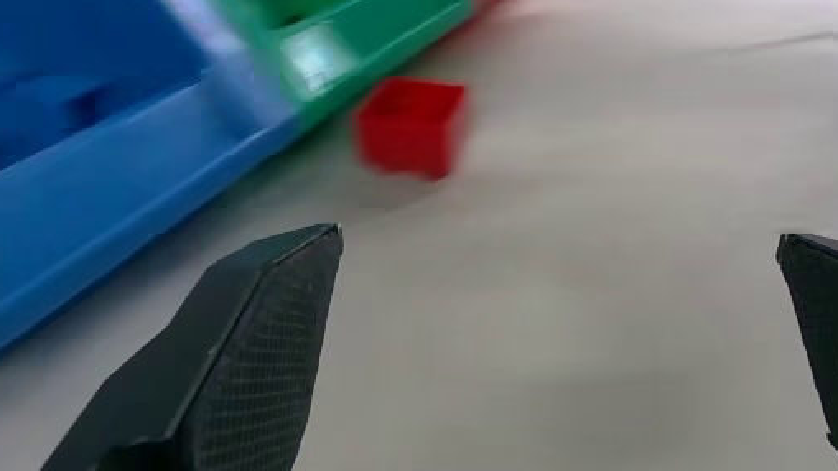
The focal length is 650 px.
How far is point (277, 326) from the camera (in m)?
0.074
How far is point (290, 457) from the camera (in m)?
0.078
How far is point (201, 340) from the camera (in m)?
0.064
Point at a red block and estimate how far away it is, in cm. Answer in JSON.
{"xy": [415, 109], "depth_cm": 22.6}
